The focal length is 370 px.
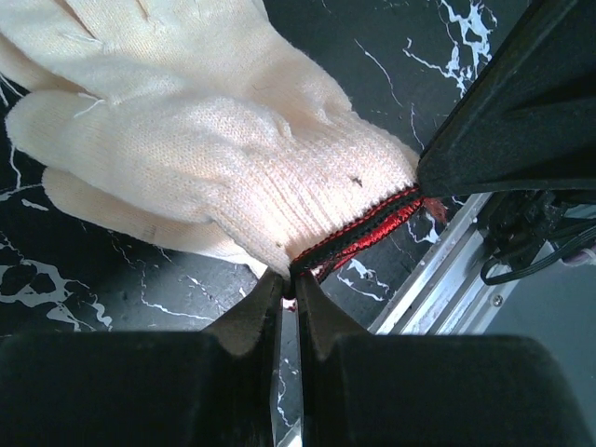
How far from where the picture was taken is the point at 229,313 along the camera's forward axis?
94 mm

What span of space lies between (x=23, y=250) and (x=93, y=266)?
0.101ft

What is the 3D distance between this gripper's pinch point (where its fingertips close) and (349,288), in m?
0.109

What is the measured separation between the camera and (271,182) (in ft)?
0.397

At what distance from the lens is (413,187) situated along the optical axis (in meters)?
0.130

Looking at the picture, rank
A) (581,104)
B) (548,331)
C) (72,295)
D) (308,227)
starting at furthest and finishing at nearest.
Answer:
(548,331) → (72,295) → (308,227) → (581,104)

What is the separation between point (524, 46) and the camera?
3.67 inches

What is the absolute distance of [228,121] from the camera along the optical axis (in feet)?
0.407

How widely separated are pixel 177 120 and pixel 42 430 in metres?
0.107

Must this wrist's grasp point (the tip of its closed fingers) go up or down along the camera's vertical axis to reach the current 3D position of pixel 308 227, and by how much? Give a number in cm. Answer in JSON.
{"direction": "up", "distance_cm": 1.8}

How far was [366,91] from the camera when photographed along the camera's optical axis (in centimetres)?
23.8

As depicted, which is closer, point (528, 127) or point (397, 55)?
point (528, 127)

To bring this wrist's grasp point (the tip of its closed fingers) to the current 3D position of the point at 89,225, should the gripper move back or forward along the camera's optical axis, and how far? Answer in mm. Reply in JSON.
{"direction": "forward", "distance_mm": 31}

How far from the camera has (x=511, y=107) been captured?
0.103m

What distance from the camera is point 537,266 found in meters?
0.297

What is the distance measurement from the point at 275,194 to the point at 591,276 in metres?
0.396

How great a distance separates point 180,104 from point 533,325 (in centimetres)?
35.7

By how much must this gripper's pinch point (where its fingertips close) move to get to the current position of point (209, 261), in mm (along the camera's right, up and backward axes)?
(-45, -1, -57)

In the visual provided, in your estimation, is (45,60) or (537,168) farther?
(45,60)

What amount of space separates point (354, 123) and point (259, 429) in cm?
10.9

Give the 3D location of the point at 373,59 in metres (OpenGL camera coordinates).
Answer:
(0.054, 0.110, -0.238)

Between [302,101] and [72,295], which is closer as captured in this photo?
[302,101]

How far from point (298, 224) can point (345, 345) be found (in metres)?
0.092

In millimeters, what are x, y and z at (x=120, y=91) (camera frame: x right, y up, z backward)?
(-61, 48, -129)

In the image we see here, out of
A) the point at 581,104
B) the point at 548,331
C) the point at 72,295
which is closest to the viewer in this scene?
the point at 581,104

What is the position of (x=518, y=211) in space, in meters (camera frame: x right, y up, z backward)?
(0.187, 0.012, -0.298)

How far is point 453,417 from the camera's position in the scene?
29 millimetres
